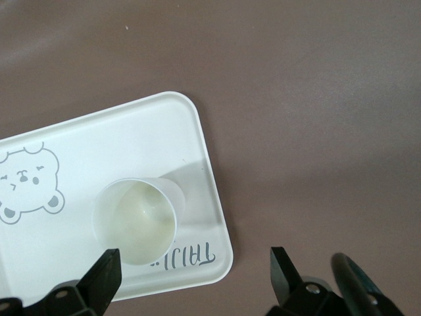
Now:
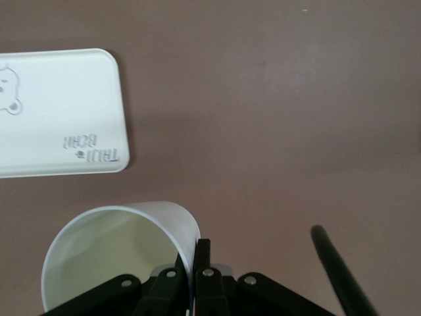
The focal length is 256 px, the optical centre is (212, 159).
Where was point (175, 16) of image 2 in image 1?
[275, 20]
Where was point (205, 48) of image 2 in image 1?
[331, 55]
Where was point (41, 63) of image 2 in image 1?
[87, 132]
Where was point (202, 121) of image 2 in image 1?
[346, 171]
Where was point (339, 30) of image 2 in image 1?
out of view
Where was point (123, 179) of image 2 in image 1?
[227, 290]
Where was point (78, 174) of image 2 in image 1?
[153, 291]
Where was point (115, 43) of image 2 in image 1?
[189, 79]
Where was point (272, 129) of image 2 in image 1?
out of view
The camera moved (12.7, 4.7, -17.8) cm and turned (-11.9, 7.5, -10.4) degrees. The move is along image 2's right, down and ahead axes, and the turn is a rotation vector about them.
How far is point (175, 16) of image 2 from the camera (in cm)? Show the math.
Same point in image 1: (275, 20)
Lens distortion: small
Corrected for the turn = (275, 20) rotated by (11.9, -7.5, 10.4) degrees = (278, -39)
Parallax in x = 278 - 175 = 103 px
Pixels from centre = 278 - 212 = 66 px
Depth = (focal length * move right - pixels from centre * move ahead) / parallax = (256 * 12.7 - 66 * (-17.8)) / 103 = (3251.2 - (-1174.8)) / 103 = 4426 / 103 = 43.0 cm
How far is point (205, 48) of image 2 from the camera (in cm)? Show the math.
Same point in image 1: (331, 55)
Lens distortion: small
Corrected for the turn = (331, 55) rotated by (11.9, -7.5, 10.4) degrees = (324, 18)
Parallax in x = 324 - 205 = 119 px
Pixels from centre = 324 - 212 = 112 px
Depth = (focal length * move right - pixels from centre * move ahead) / parallax = (256 * 12.7 - 112 * (-17.8)) / 119 = (3251.2 - (-1993.6)) / 119 = 5244.8 / 119 = 44.1 cm
